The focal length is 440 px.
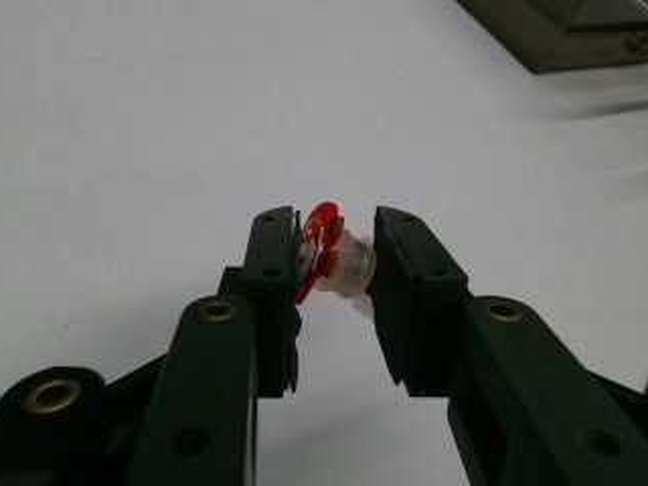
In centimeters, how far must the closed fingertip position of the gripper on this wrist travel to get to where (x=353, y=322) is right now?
6.1

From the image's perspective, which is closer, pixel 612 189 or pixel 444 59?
pixel 612 189

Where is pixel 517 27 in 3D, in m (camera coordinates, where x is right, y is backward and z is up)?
(0.144, -0.332, 0.161)

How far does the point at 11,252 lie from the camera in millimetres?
150

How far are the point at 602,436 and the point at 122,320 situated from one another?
140mm

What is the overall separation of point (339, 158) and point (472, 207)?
0.07 m

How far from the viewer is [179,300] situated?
0.514ft

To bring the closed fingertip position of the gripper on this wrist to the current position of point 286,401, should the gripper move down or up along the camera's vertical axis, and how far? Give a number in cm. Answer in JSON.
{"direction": "down", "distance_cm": 4.6}

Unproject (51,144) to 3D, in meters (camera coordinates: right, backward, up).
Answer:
(-0.117, -0.182, 0.042)

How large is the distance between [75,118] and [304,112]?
0.11m

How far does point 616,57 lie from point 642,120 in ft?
0.22

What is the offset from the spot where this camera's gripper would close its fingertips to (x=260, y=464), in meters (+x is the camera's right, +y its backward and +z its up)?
(-0.024, -0.019, -0.060)

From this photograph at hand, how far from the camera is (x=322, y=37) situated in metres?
0.29

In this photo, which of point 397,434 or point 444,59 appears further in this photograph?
point 444,59

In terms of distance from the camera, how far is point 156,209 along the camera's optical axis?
0.581 ft

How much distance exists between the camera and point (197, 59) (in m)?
0.24

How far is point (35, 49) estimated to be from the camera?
0.699 ft

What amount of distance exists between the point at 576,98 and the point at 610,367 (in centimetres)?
21.8

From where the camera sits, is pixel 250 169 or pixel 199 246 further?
pixel 250 169

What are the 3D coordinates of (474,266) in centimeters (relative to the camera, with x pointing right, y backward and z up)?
(6.9, -20.4, -1.1)

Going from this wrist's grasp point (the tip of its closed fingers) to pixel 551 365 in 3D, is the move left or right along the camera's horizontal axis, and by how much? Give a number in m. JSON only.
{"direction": "right", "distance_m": 0.025}

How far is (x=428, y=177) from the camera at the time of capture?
9.15 inches

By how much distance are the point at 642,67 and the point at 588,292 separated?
0.950 feet

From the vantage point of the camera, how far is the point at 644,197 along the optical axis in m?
0.27

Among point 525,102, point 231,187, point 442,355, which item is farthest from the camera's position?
point 525,102

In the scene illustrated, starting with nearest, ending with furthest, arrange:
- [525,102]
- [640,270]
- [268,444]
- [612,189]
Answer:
[268,444] → [640,270] → [612,189] → [525,102]

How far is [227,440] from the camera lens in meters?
0.05
